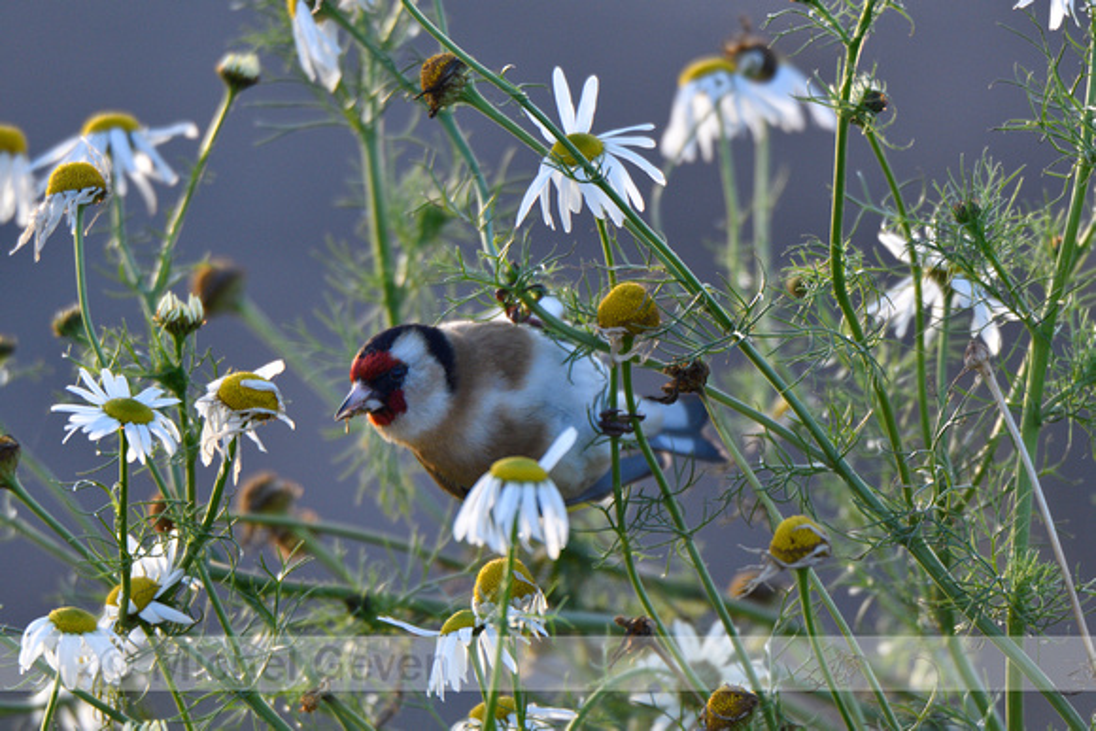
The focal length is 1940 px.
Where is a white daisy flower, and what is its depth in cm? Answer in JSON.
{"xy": [737, 101], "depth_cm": 58.5}
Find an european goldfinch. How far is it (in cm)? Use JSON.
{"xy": [501, 405], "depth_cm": 56.0}
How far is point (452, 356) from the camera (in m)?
0.576
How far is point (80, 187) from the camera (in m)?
0.435
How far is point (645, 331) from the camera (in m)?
0.381
